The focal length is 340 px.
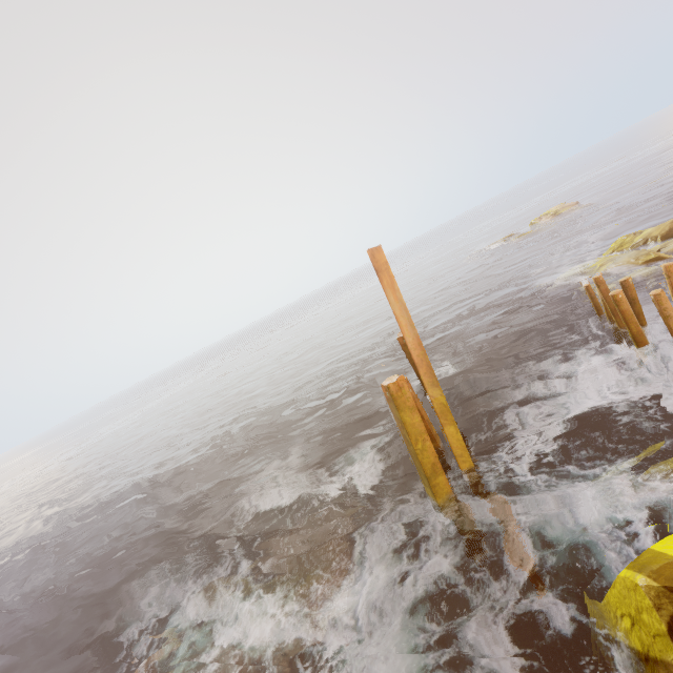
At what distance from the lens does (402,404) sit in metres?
6.44

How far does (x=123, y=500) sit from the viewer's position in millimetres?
20156

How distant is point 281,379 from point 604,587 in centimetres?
2738

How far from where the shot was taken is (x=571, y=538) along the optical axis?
586cm

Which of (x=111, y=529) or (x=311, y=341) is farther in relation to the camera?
(x=311, y=341)

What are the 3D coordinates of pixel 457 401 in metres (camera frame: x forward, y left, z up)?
(12.02, -4.34, -2.31)

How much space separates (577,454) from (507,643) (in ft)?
13.8

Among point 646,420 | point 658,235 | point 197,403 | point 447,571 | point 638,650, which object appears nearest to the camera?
point 638,650

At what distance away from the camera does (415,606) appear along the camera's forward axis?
6.08m

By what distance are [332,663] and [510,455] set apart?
5.75 metres

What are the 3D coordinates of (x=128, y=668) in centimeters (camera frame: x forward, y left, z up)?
(796, 491, -785)

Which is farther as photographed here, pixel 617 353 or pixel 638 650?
pixel 617 353

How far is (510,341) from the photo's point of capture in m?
14.5

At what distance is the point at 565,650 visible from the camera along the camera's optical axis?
4.57 metres

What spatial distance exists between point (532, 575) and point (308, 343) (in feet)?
127

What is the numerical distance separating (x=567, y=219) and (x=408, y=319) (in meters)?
34.9

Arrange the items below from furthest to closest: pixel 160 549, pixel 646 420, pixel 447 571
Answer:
1. pixel 160 549
2. pixel 646 420
3. pixel 447 571

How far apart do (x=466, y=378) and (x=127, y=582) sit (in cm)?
1413

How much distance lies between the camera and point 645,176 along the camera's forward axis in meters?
37.6

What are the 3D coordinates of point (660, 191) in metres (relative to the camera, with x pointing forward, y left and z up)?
(26.84, -25.88, 11.53)

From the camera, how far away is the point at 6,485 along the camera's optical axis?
6250 cm

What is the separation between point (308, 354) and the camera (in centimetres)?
3569

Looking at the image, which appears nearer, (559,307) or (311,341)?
(559,307)
